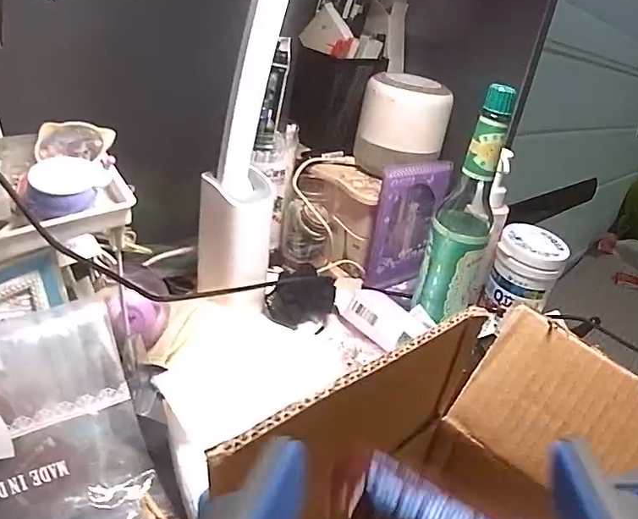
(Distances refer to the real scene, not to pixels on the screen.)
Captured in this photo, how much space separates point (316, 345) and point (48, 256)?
0.624 ft

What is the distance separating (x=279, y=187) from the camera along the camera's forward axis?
50.4cm

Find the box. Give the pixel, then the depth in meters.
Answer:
(566, 390), 0.213 meters

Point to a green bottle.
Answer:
(469,211)

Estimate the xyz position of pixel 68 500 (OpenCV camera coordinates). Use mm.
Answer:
(-161, 138, 265)

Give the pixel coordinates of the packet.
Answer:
(448, 517)

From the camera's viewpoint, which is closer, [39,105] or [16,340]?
[16,340]

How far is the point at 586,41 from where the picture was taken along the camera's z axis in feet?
2.527

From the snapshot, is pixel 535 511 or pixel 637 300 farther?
pixel 637 300

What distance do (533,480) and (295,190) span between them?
36.3cm

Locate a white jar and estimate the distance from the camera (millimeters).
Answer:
[528, 266], 469 millimeters

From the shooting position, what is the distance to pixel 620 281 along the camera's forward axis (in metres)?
0.963

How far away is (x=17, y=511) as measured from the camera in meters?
0.244

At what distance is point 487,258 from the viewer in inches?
19.44

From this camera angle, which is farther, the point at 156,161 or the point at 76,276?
the point at 156,161

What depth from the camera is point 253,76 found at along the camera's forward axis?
35.4cm

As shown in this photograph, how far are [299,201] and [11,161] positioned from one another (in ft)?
0.932

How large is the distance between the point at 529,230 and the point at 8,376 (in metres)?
0.478

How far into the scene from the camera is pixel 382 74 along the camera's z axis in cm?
49.9

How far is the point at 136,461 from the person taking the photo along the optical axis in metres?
0.299

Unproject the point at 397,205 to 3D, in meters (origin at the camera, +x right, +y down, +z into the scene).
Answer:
(0.074, -0.052, 0.491)

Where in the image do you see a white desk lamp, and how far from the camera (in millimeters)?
[235, 232], 395 millimeters
